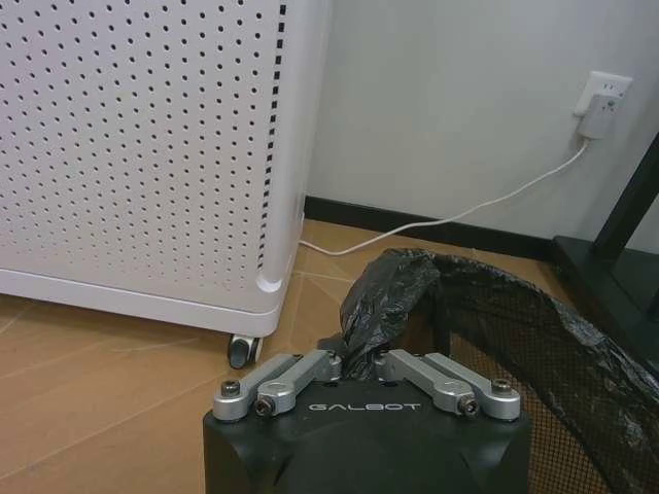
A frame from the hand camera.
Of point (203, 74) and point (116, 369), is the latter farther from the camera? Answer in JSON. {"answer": true}
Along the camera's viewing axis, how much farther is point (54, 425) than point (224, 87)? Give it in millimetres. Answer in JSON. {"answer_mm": 72}
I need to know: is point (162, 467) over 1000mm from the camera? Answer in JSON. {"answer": false}
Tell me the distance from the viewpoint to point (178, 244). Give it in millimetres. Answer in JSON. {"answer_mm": 490}
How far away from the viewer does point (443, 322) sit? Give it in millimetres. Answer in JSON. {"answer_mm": 273}
